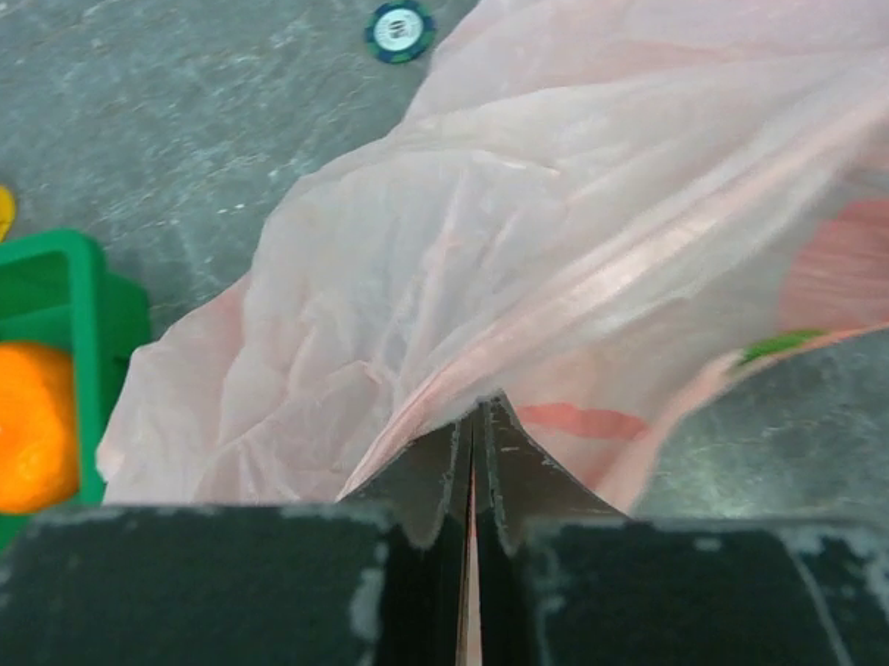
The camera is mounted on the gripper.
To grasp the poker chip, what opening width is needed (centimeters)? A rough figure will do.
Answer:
4 centimeters wide.
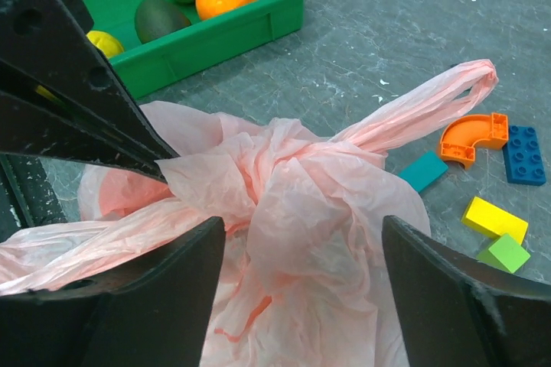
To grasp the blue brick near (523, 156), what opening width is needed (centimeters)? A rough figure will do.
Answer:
3 centimeters wide.
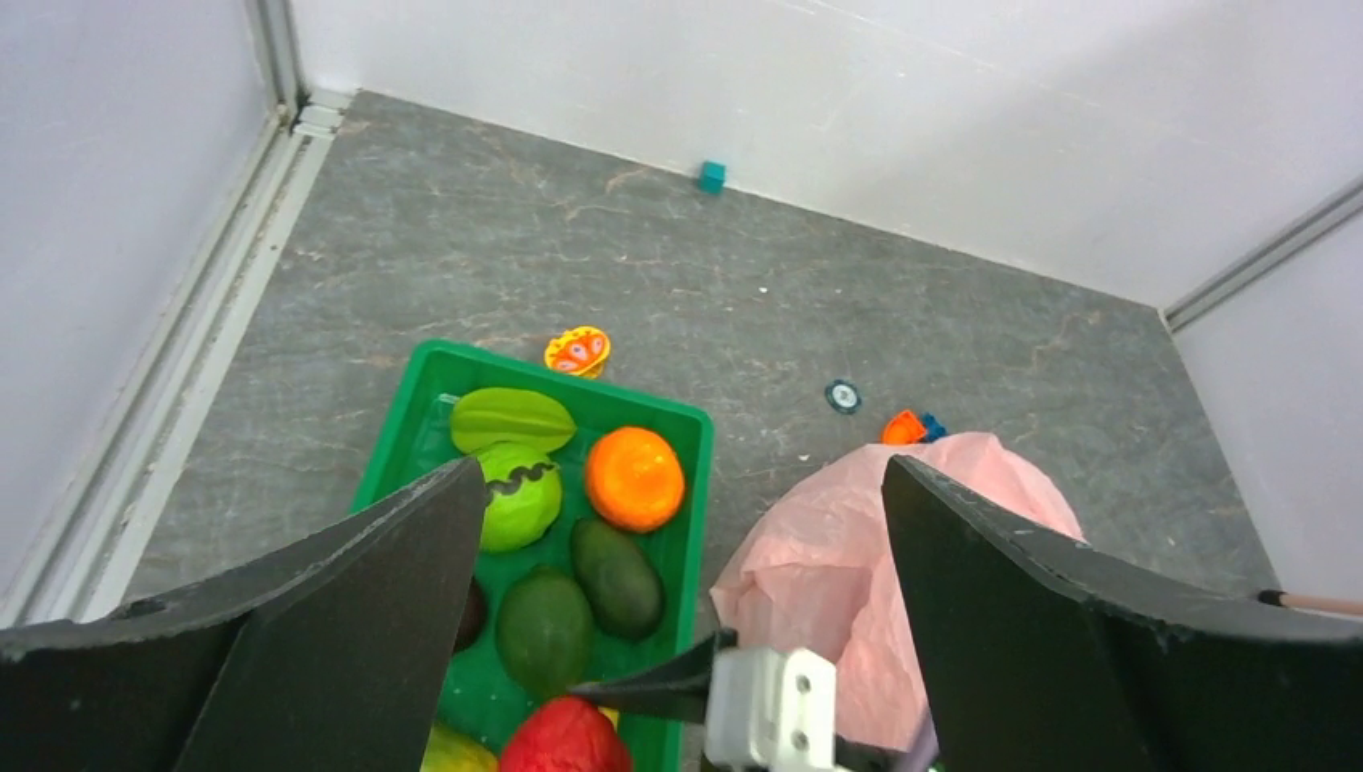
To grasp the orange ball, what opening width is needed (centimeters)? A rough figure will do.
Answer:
7 centimeters wide.
